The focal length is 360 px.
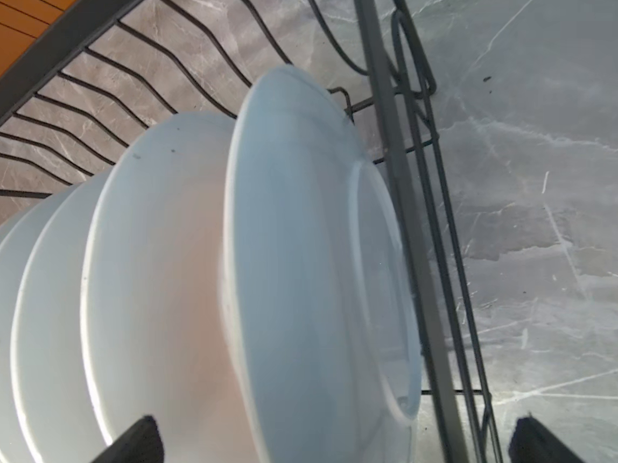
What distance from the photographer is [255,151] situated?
0.106m

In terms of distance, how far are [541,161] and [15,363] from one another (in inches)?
9.94

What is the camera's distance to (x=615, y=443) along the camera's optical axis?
17.2 centimetres

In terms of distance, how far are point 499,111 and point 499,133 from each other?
0.49 inches

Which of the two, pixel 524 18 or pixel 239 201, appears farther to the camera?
pixel 524 18

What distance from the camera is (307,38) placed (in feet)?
0.947

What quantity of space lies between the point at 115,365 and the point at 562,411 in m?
0.215

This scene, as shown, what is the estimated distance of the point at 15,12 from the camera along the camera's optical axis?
47.2cm

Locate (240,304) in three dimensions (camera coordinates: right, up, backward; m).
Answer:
(-0.016, -0.016, -0.090)

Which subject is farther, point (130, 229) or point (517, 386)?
point (517, 386)

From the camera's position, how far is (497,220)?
206mm

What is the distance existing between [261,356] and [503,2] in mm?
234

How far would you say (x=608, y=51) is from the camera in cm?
17.7

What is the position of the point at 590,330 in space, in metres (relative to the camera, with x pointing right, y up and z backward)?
(0.150, -0.049, -0.179)

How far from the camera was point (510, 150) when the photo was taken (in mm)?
203

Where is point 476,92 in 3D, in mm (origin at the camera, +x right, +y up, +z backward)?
(104, 81, -214)

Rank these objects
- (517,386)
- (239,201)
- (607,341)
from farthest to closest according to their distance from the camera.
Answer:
1. (517,386)
2. (607,341)
3. (239,201)

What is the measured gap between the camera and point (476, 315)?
0.694ft

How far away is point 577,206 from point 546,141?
0.038 metres

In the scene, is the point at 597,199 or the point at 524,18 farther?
the point at 524,18

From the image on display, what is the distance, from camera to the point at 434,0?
0.757 feet

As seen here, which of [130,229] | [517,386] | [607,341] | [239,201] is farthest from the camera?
[517,386]
